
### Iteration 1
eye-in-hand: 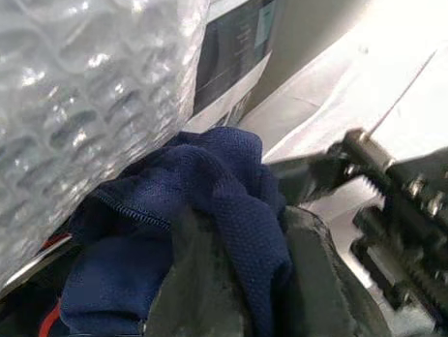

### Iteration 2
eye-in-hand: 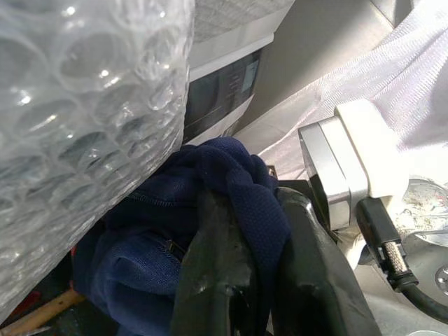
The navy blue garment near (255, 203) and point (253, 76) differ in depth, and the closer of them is the navy blue garment near (255, 203).
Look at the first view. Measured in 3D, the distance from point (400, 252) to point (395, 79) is 29.2 cm.
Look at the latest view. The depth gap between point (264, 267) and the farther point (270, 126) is 40.1 cm.
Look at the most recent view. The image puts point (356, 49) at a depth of 34.3 cm.
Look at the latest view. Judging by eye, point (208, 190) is 7.9 cm from the camera.
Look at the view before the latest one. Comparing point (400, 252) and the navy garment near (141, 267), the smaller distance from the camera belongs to the navy garment near (141, 267).
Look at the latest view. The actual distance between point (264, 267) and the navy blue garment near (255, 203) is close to 1.4 cm.
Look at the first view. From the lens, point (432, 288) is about 14.1 cm away.
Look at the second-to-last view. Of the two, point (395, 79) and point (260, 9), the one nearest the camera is point (260, 9).
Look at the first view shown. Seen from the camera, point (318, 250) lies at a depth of 7.0 cm.
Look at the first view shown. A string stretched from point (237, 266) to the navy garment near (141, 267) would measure 4.7 cm.
